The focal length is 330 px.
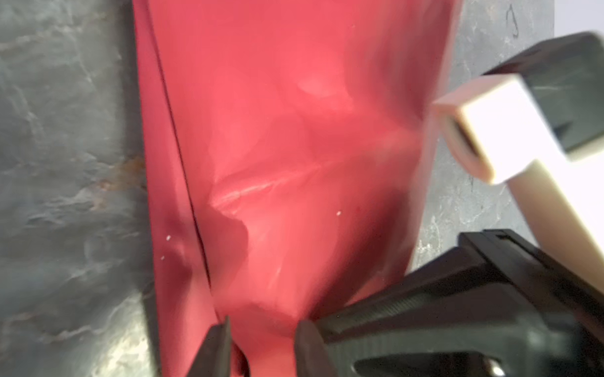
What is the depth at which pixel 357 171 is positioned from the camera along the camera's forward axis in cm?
14.8

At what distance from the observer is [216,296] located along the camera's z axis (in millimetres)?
126

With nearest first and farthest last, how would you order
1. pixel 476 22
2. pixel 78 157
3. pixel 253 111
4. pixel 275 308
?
1. pixel 78 157
2. pixel 253 111
3. pixel 275 308
4. pixel 476 22

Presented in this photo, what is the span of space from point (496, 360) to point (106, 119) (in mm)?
150

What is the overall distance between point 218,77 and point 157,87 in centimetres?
2.1

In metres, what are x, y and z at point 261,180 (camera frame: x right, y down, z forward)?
(-0.016, -0.003, 0.123)

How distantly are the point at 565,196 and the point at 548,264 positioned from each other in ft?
0.145

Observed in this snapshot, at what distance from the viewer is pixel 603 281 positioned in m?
0.130

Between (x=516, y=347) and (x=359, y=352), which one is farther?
(x=359, y=352)

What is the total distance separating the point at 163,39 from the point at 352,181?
0.092 metres

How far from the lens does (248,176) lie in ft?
0.398

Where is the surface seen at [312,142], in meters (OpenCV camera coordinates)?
(0.003, -0.017, 0.129)

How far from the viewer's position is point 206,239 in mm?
120

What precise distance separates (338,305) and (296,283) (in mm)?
30

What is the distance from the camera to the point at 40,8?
80 mm

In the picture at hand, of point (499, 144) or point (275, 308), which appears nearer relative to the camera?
point (499, 144)

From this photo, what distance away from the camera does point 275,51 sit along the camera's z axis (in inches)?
4.45

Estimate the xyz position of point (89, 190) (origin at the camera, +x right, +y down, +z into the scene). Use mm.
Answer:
(-65, 1, 94)

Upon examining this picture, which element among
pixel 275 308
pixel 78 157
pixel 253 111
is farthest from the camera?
pixel 275 308

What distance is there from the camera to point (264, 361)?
0.133 meters

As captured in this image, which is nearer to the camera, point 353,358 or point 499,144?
point 499,144

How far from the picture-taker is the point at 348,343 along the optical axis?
5.73 inches
